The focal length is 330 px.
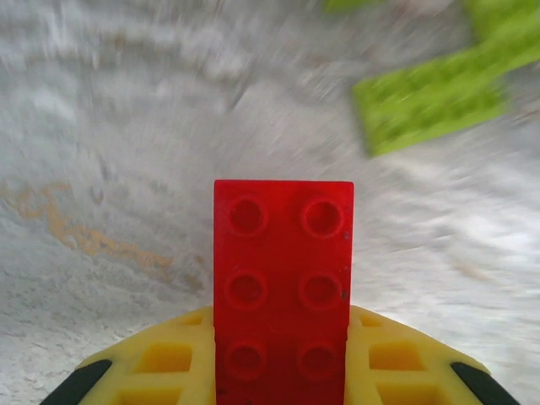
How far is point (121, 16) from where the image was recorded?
0.429ft

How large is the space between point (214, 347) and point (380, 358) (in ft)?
0.112

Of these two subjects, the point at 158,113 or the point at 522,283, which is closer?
the point at 158,113

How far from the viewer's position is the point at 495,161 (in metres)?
0.153

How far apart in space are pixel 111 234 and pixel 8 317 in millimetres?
49

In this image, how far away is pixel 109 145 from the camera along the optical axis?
13.0cm

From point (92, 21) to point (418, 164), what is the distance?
148 mm

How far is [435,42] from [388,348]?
141 mm

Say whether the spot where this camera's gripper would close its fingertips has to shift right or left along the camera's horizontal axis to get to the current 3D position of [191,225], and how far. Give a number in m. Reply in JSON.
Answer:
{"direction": "left", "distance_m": 0.035}

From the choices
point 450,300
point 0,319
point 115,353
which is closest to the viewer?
point 115,353

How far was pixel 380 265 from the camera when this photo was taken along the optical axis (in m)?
0.145

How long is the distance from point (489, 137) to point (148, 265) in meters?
0.162

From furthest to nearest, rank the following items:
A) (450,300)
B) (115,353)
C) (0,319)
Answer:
(450,300) > (0,319) > (115,353)

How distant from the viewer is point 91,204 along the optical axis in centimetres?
12.9

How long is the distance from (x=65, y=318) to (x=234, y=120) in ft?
0.336

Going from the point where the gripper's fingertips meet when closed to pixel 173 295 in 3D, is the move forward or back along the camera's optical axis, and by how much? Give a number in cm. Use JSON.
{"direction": "forward", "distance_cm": 4.0}

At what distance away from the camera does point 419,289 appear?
148 millimetres

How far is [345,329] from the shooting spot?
73 millimetres

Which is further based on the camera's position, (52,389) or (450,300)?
(450,300)

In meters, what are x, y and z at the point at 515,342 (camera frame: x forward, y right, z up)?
(0.154, 0.114, -0.066)

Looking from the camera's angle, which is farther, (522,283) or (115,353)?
(522,283)

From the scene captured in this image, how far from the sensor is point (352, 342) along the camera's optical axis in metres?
0.070

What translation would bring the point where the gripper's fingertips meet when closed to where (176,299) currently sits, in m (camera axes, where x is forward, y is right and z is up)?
(0.040, -0.041, -0.004)

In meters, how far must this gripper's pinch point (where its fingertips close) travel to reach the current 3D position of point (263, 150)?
0.073

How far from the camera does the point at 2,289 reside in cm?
12.4

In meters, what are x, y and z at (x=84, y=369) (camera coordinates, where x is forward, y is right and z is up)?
(0.059, -0.034, -0.030)

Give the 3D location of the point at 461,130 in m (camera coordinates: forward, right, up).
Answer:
(0.150, 0.086, 0.033)
